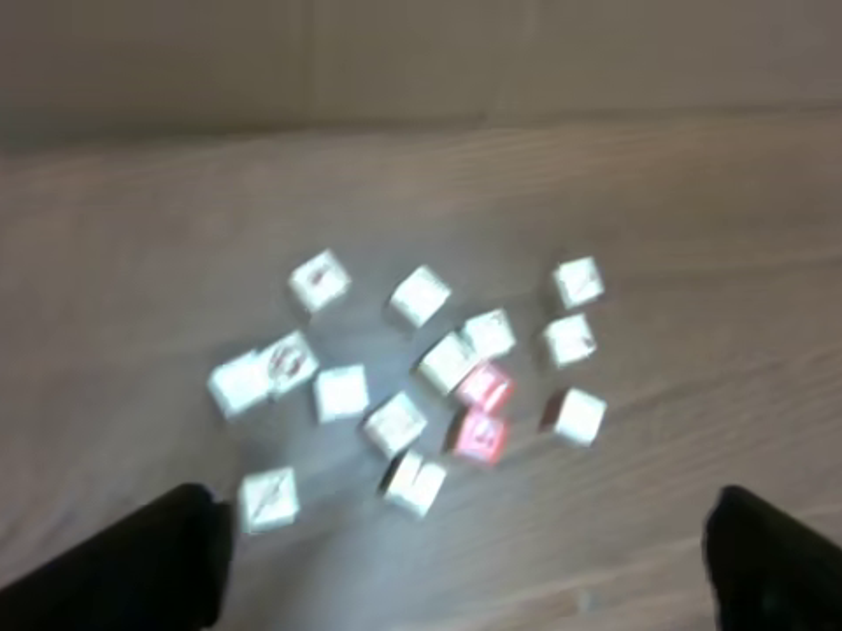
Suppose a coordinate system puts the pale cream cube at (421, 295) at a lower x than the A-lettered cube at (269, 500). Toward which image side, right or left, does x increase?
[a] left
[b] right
a
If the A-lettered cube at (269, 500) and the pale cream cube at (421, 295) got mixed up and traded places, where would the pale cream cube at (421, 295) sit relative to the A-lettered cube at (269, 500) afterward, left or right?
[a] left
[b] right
a
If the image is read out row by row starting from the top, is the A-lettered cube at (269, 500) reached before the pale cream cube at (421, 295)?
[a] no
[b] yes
a
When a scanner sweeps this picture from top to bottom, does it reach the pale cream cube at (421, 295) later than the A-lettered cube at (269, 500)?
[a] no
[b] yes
a
